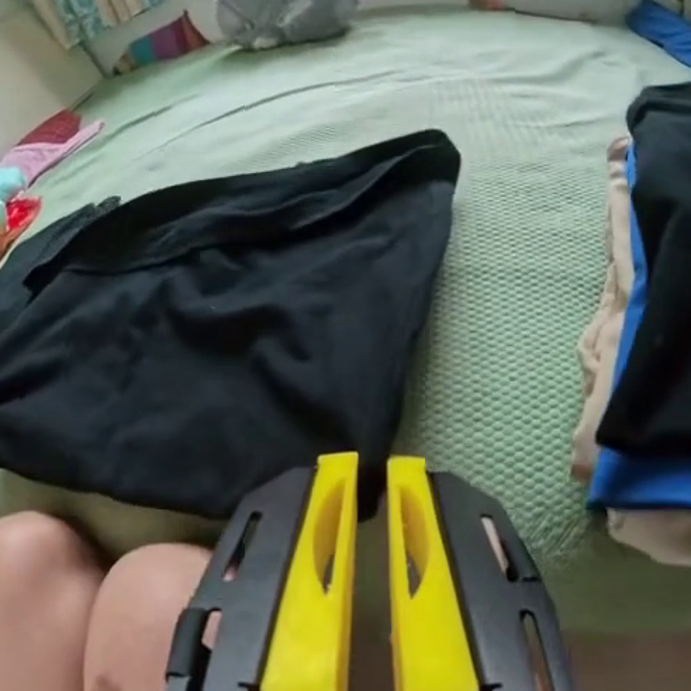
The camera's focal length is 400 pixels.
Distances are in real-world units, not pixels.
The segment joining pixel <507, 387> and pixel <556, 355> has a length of 4.8 centimetres.
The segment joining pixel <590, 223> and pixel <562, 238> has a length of 4.1 centimetres.
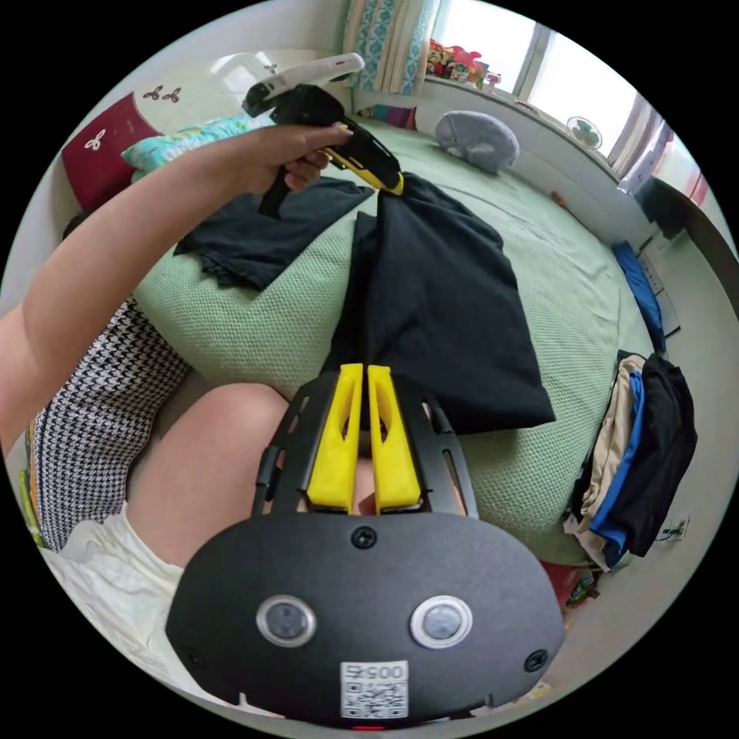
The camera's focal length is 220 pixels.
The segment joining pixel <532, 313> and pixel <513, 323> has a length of 10.2 centimetres.
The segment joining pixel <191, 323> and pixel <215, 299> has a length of 6.0 centimetres.
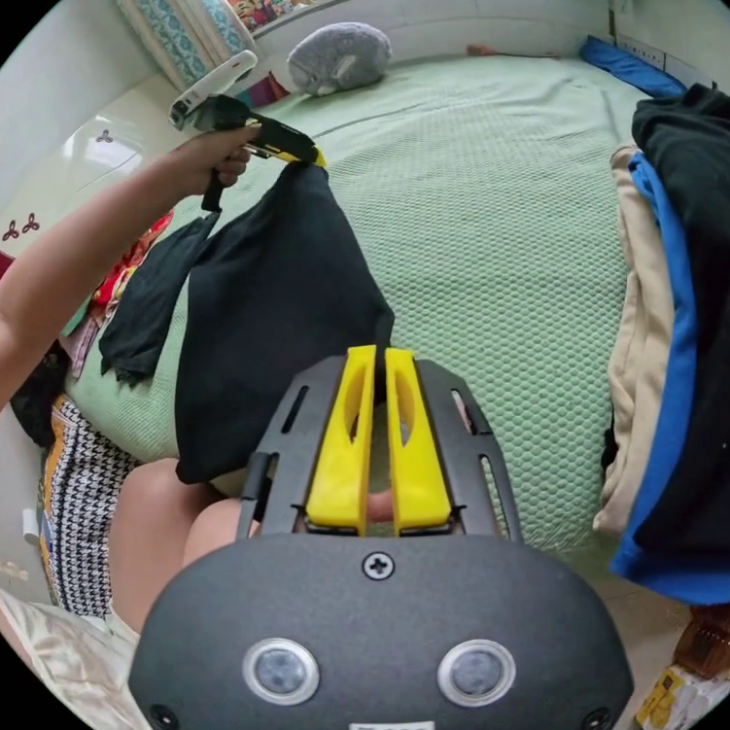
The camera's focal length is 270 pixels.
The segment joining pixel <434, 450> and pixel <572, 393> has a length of 16.0 centimetres.
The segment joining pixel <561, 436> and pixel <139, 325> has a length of 65.2 centimetres.
